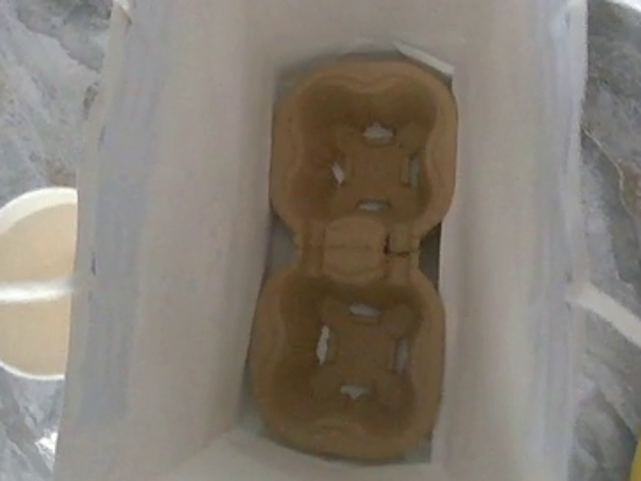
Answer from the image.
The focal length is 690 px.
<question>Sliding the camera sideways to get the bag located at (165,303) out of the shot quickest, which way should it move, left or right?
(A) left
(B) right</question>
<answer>B</answer>
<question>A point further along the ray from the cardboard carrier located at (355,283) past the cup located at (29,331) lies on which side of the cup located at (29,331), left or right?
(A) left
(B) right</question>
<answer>A</answer>
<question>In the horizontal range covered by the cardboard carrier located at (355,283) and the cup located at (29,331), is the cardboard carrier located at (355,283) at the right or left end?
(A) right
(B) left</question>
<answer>A</answer>
